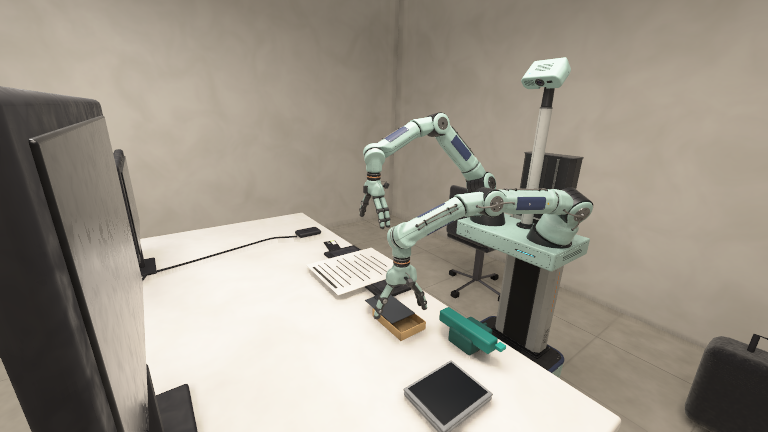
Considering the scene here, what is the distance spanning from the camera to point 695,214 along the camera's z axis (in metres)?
2.174

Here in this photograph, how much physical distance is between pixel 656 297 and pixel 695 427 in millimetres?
998

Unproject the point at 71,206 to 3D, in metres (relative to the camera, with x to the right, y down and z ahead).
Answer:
(-0.316, -0.010, 0.325)

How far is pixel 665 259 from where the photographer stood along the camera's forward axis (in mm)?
2344

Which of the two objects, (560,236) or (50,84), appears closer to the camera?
(560,236)

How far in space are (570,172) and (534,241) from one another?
383 mm

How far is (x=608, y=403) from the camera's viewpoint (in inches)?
70.64

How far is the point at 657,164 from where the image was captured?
7.525 ft

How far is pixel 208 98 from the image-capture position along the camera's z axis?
10.386ft

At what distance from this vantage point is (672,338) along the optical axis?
234.2 centimetres

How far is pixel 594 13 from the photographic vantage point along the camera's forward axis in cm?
245.1

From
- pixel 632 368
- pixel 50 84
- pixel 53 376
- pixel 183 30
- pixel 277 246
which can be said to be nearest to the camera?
pixel 53 376

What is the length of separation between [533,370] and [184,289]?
1.430m

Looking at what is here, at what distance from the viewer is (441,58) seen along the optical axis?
12.164 feet

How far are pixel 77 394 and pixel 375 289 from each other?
1188mm

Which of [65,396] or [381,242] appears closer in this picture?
[65,396]

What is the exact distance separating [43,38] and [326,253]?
2.821m

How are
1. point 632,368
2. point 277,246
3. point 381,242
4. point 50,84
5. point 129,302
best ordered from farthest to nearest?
point 381,242 > point 50,84 > point 632,368 > point 277,246 > point 129,302

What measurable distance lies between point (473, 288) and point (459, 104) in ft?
6.643

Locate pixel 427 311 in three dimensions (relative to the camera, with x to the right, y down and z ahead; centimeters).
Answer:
(17.8, 39.1, 131.9)

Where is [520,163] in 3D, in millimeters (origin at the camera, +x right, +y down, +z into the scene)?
(1328, -511, 3133)

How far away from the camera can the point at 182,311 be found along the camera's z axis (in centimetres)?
127.5

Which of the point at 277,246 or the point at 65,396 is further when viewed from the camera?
the point at 277,246
